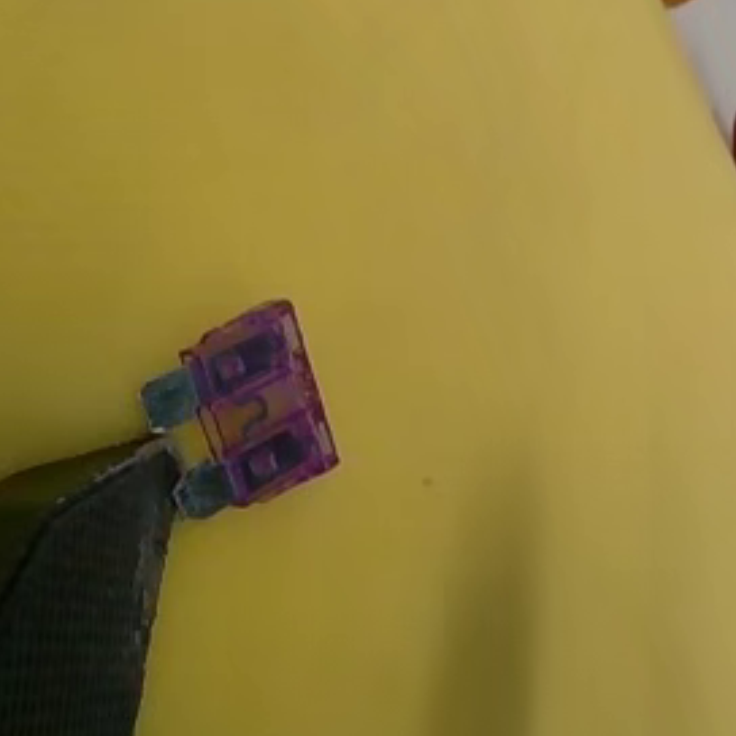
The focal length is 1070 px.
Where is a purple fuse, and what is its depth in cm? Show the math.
Location: (253, 407)
Endpoints: (209, 331), (269, 499)
Apparent size = √((269 - 209)² + (499 - 331)²) = 178 px
Real size ≈ 1.7 cm
Distance from the camera = focal length × real size / apparent size = 1070 × 1.7 / 178 = 10.2 cm
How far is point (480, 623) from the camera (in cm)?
14.2
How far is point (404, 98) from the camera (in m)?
0.16
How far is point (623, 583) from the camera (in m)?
0.19
